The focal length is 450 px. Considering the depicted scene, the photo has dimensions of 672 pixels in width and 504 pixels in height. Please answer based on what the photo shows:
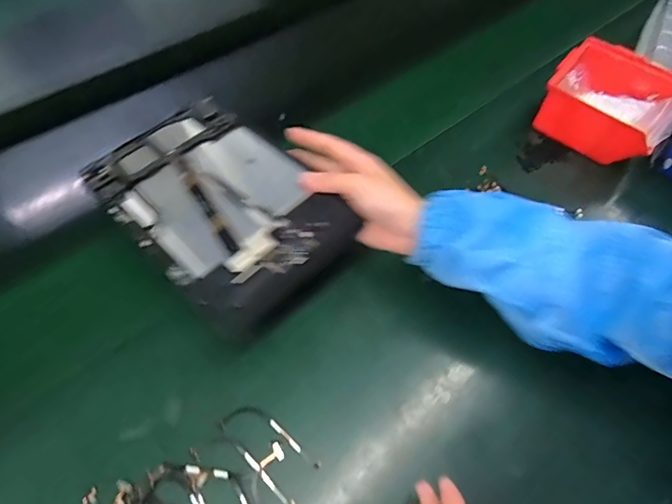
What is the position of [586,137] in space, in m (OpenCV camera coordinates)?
(0.283, -0.130, 0.493)

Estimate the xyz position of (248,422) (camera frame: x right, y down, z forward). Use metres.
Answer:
(-0.069, 0.134, 0.360)

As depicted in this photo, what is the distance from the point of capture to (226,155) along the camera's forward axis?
427 mm

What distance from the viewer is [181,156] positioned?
446 millimetres

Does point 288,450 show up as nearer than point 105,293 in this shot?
Yes

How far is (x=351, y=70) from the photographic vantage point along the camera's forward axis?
4.174ft

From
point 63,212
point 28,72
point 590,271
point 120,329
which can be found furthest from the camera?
point 28,72

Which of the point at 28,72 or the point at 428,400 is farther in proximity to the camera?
the point at 28,72

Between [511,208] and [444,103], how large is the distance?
0.936 meters

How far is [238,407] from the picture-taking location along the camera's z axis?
365 millimetres

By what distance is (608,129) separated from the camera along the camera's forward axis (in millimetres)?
471

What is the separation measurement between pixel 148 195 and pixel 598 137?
472 mm

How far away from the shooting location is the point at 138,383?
0.377m

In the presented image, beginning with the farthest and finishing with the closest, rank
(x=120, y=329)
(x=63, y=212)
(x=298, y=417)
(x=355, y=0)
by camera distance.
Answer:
(x=355, y=0) > (x=63, y=212) > (x=120, y=329) > (x=298, y=417)

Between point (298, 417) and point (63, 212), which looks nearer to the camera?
point (298, 417)

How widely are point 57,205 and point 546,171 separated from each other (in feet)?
2.040

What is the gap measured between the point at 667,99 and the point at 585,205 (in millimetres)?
149

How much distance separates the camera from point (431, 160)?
0.519 m

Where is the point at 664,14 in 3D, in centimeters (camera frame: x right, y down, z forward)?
(44.9, -32.4, 58.9)

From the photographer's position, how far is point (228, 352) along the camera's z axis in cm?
38.5

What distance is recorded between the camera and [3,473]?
341 mm

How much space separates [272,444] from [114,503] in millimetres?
115

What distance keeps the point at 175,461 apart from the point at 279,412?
0.271ft
